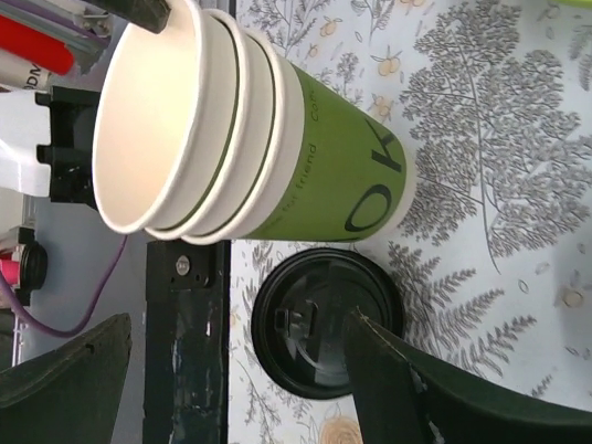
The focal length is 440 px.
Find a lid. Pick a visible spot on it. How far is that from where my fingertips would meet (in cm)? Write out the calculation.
Where the fingertips would meet: at (237, 322), depth ~ 14.9 cm
Lid: at (324, 323), depth ~ 27.7 cm
Forward = object depth - fingertip depth = 27.7 - 14.9 = 12.8 cm
Right of the fingertips ~ 5.4 cm
Down from the fingertips ~ 1.7 cm
Total distance = sqrt(forward**2 + right**2 + down**2) = sqrt(12.8**2 + 5.4**2 + 1.7**2) = 14.0 cm
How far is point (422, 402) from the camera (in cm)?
8.6
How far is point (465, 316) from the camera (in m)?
0.240
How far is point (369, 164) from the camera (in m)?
0.193
